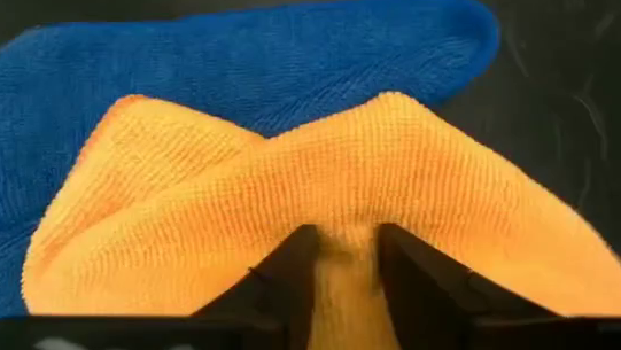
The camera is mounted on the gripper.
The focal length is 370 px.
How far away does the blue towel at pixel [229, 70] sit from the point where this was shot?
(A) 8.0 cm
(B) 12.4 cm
B
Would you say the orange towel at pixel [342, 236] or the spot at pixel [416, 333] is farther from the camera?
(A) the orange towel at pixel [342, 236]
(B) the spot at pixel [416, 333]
A
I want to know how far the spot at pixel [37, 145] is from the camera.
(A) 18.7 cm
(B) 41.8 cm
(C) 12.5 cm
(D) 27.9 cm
C
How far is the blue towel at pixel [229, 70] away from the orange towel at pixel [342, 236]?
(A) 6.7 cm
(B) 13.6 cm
A
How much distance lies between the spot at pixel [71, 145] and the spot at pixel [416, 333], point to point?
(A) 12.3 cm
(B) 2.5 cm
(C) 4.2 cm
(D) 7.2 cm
A
